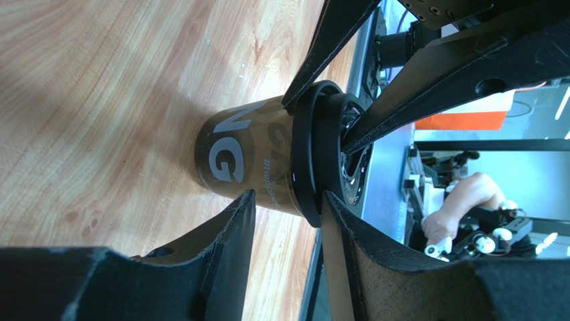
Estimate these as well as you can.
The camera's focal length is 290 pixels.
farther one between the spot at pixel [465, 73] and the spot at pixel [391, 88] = the spot at pixel [391, 88]
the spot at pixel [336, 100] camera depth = 16 cm
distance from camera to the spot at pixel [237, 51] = 24 cm
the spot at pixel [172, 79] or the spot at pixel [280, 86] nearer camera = the spot at pixel [172, 79]
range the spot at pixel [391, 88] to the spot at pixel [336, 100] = 3 cm
